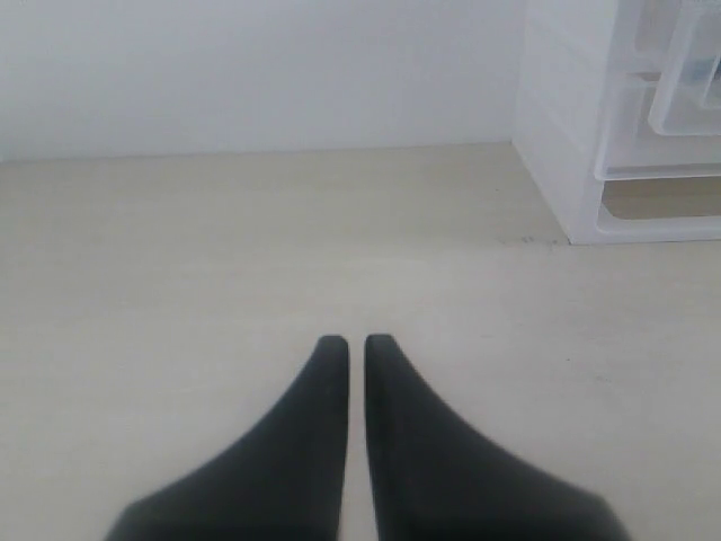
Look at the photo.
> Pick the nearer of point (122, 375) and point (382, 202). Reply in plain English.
Of point (122, 375) and point (382, 202), the shallower in depth is point (122, 375).
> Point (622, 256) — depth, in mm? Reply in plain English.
The camera is separated from point (622, 256) by 462 mm.
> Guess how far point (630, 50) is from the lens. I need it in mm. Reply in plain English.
The estimated depth of point (630, 50) from the camera is 396 mm.
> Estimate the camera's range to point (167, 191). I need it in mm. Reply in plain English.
Looking through the camera, point (167, 191) is about 604 mm away.
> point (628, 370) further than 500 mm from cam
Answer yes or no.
no
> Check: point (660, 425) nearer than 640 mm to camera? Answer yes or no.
yes
